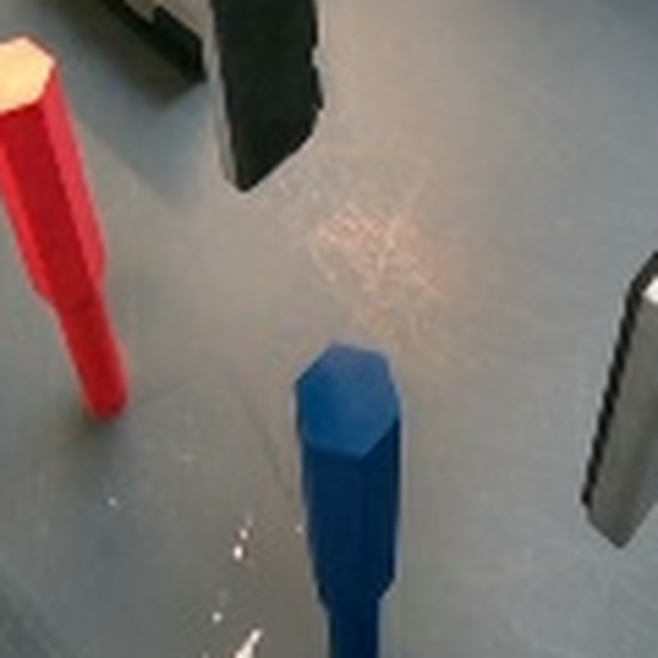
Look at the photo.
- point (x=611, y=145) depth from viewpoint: 355 mm
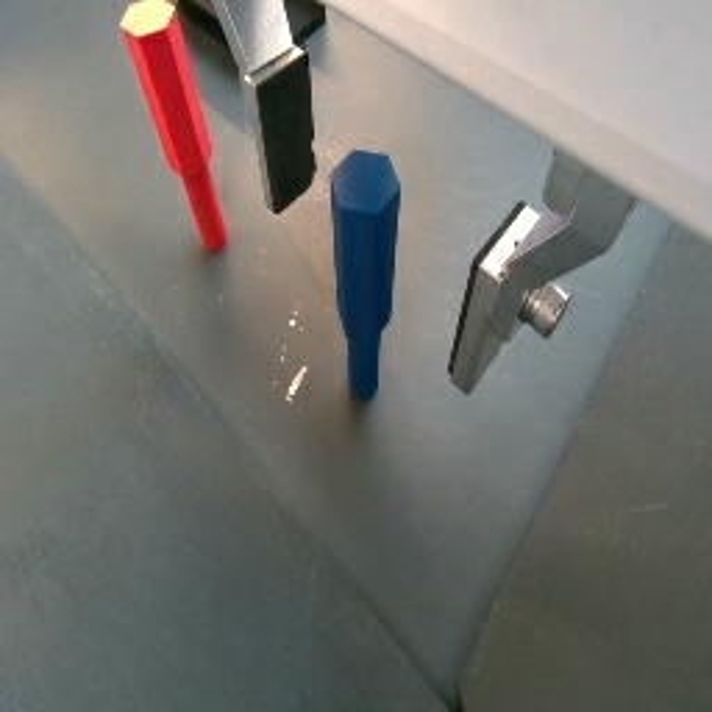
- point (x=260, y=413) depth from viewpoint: 216 mm
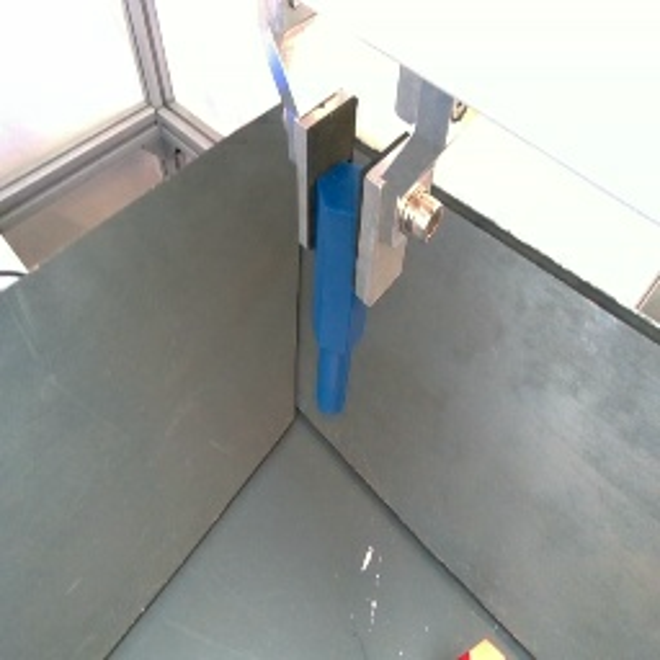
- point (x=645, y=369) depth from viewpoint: 282 mm
